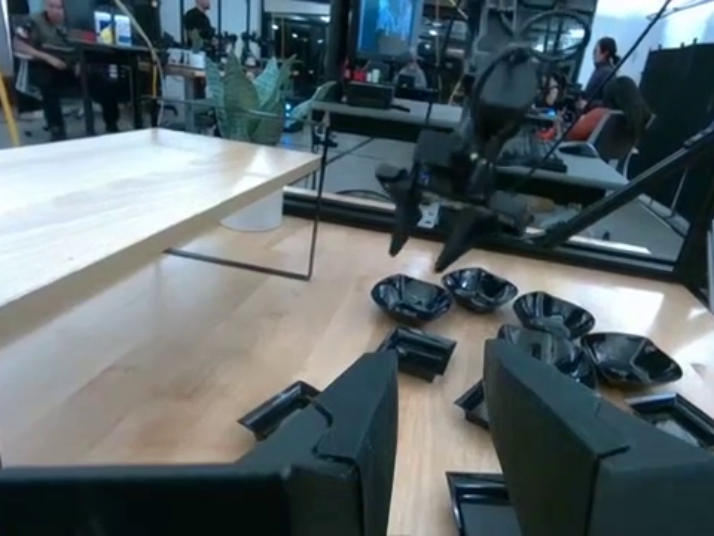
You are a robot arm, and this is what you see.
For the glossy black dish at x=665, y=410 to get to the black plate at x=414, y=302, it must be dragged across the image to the left.
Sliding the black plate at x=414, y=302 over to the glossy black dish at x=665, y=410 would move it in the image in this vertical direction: down.
